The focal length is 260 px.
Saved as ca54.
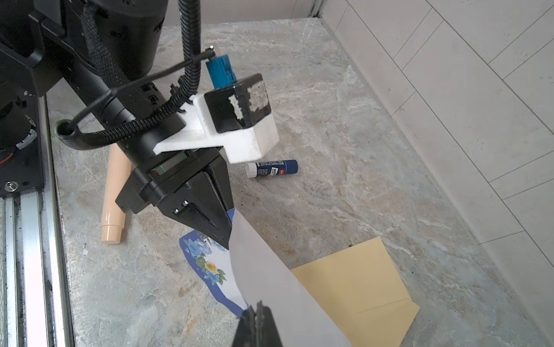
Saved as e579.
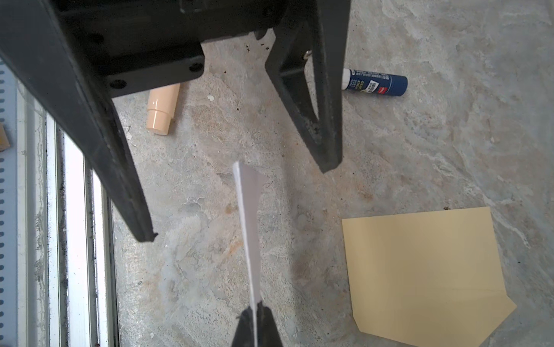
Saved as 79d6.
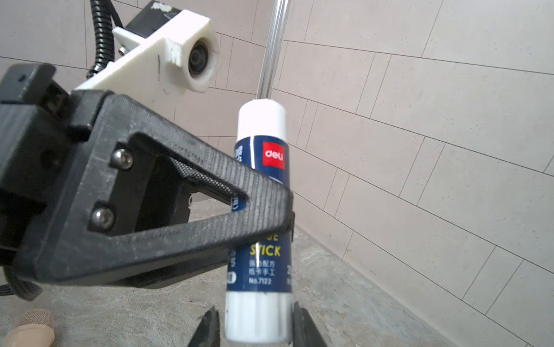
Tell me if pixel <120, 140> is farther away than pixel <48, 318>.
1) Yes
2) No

2) No

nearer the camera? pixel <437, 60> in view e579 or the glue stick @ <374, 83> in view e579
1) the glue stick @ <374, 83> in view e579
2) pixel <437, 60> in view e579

1) the glue stick @ <374, 83> in view e579

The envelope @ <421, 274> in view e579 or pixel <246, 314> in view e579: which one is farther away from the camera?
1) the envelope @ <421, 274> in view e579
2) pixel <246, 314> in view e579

1) the envelope @ <421, 274> in view e579

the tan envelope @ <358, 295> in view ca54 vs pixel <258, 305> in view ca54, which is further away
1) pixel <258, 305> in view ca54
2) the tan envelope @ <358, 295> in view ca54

2) the tan envelope @ <358, 295> in view ca54

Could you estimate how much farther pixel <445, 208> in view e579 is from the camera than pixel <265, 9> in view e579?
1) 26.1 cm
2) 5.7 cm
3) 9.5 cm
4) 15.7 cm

1) 26.1 cm

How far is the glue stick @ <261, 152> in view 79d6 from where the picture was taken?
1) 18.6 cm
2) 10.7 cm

2) 10.7 cm

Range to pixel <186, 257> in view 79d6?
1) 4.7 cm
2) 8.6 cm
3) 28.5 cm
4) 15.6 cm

2) 8.6 cm

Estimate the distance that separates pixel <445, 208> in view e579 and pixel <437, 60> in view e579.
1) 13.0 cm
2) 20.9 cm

2) 20.9 cm

